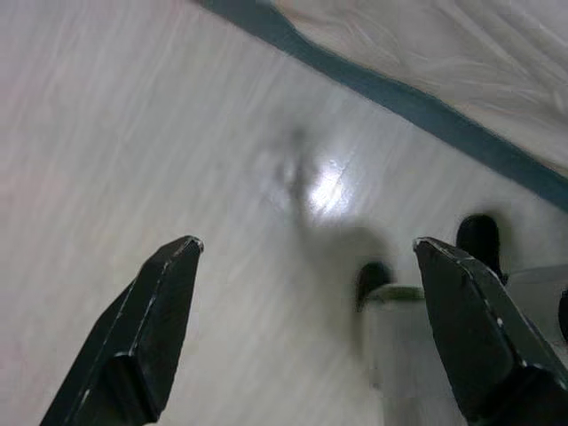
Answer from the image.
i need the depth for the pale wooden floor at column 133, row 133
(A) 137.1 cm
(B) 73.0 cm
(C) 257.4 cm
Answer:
(B) 73.0 cm
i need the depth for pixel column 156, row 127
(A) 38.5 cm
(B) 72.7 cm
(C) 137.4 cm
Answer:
(B) 72.7 cm
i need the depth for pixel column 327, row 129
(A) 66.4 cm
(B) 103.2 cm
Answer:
(A) 66.4 cm
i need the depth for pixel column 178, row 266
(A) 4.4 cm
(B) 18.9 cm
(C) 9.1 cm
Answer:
(C) 9.1 cm
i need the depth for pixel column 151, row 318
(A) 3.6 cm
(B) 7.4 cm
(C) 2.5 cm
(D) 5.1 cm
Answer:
(B) 7.4 cm
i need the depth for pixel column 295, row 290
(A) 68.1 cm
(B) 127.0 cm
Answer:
(A) 68.1 cm
